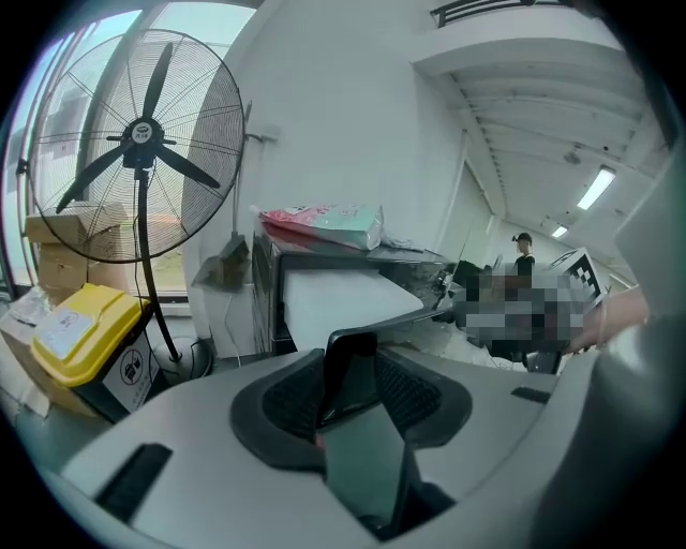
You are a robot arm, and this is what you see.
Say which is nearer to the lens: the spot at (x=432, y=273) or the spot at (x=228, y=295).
the spot at (x=432, y=273)
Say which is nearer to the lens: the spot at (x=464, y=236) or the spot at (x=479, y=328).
the spot at (x=479, y=328)
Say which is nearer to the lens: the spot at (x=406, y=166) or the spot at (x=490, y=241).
the spot at (x=406, y=166)
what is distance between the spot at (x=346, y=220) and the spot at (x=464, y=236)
about 344.0 centimetres
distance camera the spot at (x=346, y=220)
about 25.7 centimetres
